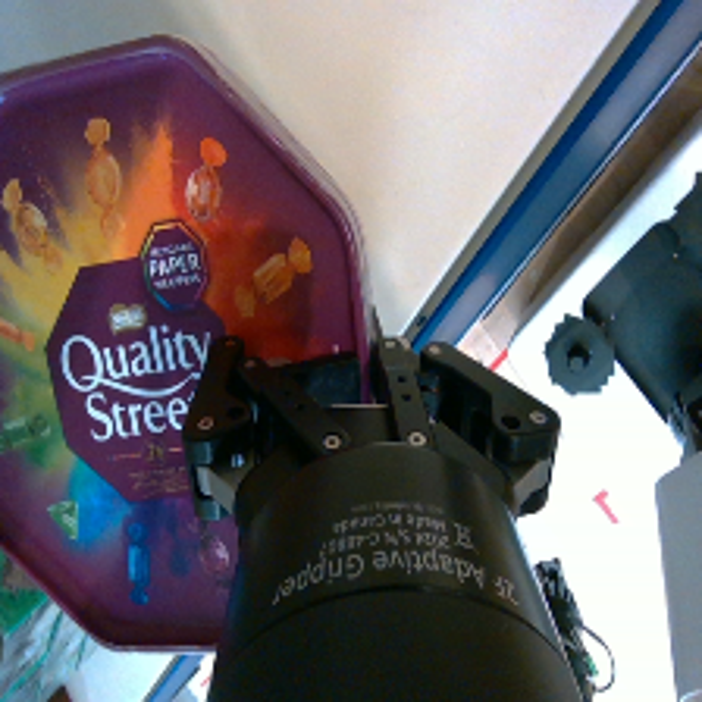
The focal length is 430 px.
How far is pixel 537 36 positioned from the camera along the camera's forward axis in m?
0.181

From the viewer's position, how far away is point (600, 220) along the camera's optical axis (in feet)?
2.928

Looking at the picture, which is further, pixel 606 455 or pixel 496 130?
pixel 606 455

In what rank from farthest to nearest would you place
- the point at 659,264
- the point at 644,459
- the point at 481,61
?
the point at 644,459, the point at 659,264, the point at 481,61

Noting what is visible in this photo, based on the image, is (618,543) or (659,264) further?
(618,543)

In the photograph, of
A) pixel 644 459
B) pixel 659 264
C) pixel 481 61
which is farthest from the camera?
pixel 644 459

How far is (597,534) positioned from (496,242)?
3.608ft

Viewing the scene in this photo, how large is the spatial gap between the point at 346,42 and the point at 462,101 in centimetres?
5.8

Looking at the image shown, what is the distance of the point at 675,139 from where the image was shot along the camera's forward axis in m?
0.771

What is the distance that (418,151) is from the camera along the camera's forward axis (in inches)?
8.53

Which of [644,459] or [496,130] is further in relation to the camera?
[644,459]

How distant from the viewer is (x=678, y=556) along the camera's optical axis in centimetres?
48.7

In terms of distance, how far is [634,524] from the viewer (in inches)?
40.22

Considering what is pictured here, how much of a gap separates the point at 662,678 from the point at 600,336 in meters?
0.783

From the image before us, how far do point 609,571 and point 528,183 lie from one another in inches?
45.96

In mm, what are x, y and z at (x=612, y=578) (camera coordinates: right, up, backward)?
(682, -444, -1087)

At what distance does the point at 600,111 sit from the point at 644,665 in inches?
52.57

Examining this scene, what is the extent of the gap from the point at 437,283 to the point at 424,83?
77 millimetres

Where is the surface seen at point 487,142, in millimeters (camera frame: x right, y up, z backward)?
(67, 73, -202)

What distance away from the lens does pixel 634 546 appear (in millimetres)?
1036

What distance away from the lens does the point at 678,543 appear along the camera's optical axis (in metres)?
0.498

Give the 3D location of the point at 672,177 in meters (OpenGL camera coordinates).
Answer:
(0.537, 0.211, -0.699)

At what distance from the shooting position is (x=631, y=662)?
1121mm
